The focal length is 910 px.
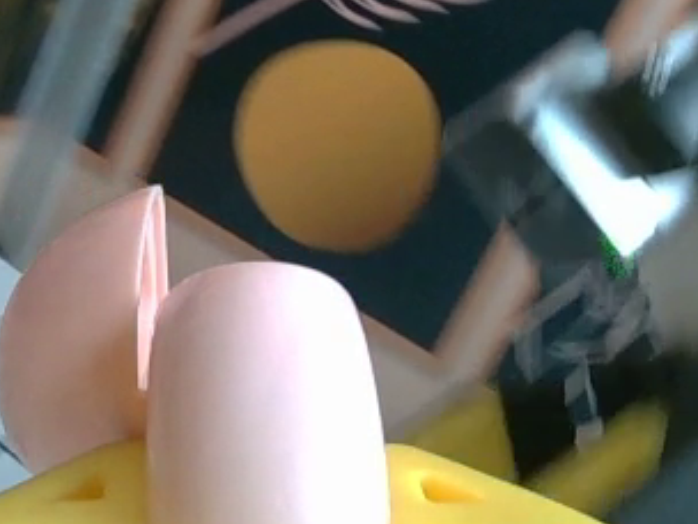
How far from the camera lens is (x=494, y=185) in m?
0.202

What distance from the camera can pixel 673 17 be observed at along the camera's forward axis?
669mm

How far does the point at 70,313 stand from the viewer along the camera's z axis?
0.314 feet

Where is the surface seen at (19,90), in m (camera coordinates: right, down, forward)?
(-0.298, -0.154, 0.786)

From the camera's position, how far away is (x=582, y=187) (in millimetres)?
181

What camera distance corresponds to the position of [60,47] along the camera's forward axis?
2.612 feet

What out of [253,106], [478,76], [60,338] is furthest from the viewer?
[253,106]

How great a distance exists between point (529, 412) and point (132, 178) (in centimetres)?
67.4

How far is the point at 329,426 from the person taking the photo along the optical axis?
7.3 cm

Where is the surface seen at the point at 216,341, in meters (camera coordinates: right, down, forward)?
(-0.011, 0.006, 0.076)

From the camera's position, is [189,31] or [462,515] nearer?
[462,515]

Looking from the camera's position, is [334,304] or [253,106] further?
[253,106]

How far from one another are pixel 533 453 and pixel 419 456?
0.417 ft

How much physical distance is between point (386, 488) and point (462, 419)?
0.139 m

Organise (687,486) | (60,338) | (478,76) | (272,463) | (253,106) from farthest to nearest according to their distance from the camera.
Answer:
(253,106)
(478,76)
(687,486)
(60,338)
(272,463)

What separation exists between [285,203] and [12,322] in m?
0.692

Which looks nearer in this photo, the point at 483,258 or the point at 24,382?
the point at 24,382

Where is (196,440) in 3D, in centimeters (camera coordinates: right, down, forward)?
(-1.2, 1.4, 7.2)

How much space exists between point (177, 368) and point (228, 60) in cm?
73.5

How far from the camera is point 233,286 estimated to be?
0.080 metres

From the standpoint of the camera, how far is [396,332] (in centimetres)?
77.7

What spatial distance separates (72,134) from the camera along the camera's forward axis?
2.724ft

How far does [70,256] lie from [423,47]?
0.659 metres
